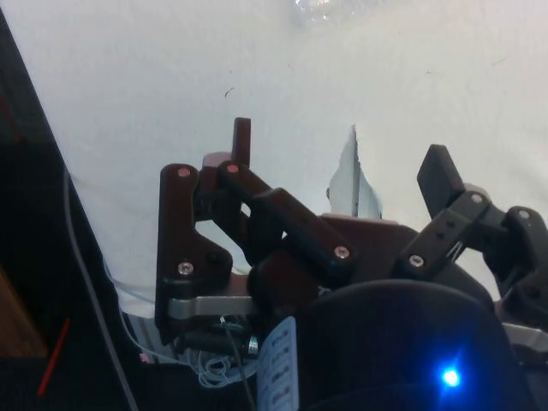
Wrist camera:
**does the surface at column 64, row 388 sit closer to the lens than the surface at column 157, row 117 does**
No

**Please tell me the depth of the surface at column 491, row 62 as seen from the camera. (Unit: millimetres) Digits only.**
569

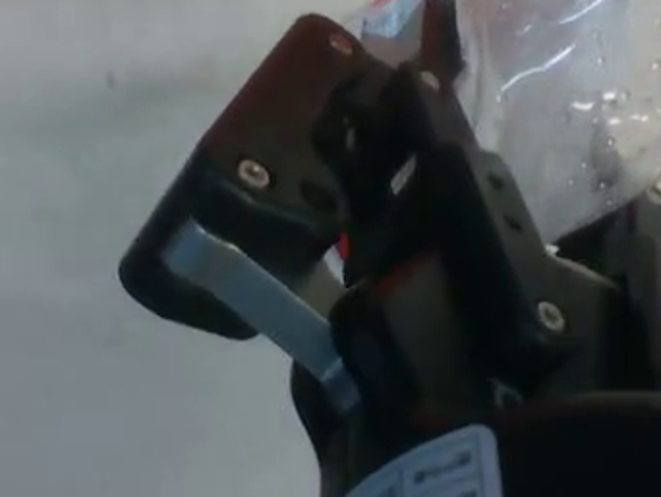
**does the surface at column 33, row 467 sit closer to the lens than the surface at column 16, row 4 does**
No

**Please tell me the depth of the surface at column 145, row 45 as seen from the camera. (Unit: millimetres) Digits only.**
492

